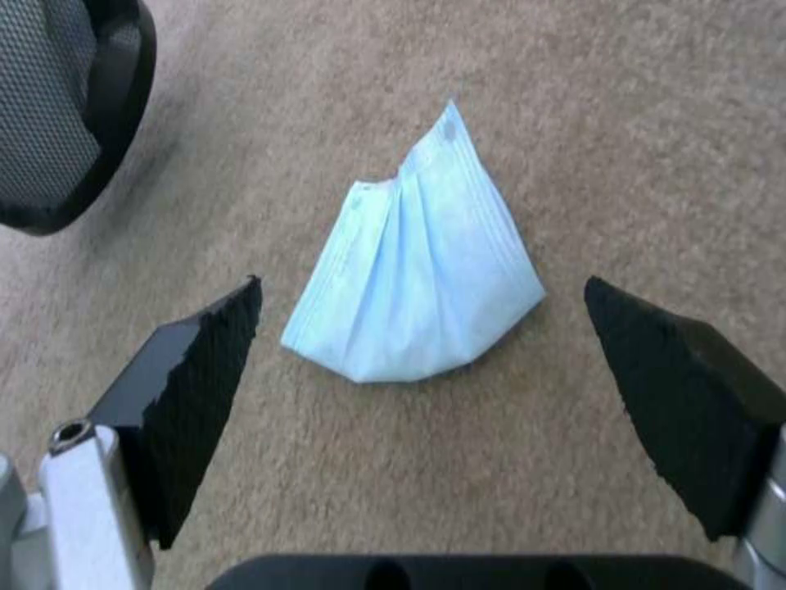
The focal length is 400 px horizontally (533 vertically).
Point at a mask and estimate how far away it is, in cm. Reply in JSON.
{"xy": [417, 288], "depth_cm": 17.8}
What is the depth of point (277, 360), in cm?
22.7
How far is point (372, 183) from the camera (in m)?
0.220
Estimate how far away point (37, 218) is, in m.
0.320
